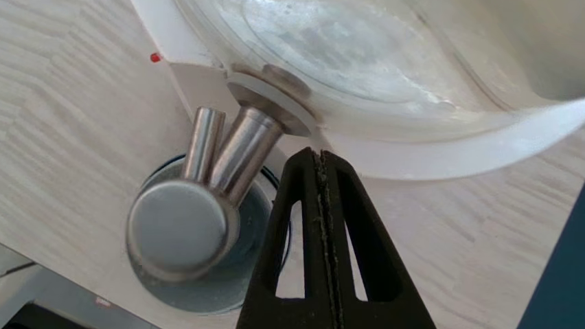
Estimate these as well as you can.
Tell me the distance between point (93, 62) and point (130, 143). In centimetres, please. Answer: 7.6 centimetres
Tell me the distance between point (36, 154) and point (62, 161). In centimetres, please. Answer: 2.2 centimetres
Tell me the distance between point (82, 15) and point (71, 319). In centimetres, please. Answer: 67.0 centimetres
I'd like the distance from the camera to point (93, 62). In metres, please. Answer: 0.373 metres
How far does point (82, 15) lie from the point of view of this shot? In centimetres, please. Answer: 37.7 centimetres
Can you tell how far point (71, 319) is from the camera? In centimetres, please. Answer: 82.9 centimetres
